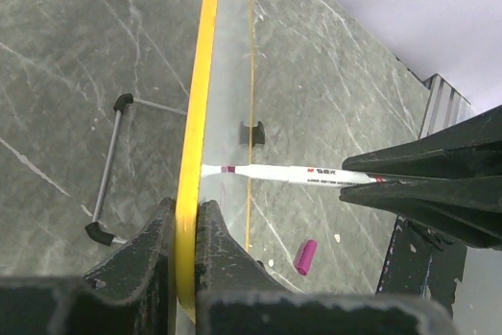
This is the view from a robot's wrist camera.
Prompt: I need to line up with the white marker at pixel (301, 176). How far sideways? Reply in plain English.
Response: 5.5 cm right, more or less.

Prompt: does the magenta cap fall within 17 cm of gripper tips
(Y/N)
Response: N

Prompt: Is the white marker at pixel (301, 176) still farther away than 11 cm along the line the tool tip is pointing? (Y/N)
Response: N

